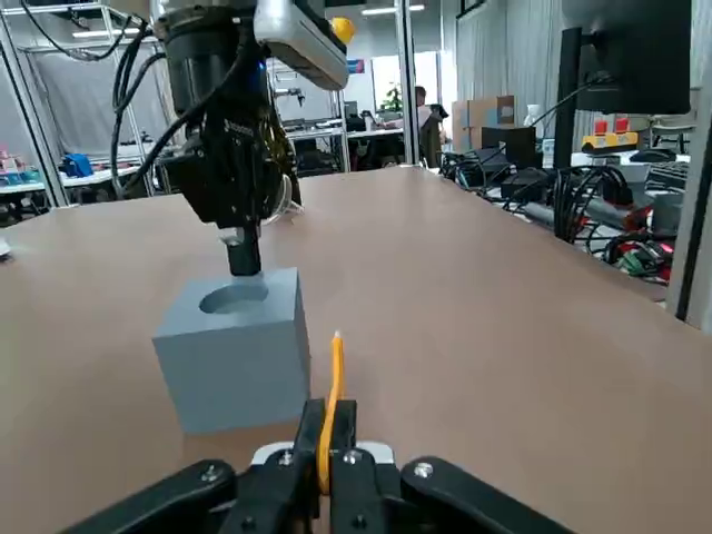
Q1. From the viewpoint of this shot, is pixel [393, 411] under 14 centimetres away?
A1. nope

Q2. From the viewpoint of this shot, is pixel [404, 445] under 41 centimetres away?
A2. yep

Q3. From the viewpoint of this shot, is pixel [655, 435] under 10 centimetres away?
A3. nope

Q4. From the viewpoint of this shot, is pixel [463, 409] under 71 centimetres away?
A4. yep

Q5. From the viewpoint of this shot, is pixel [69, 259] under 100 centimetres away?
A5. yep

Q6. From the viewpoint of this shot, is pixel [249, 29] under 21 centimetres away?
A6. nope

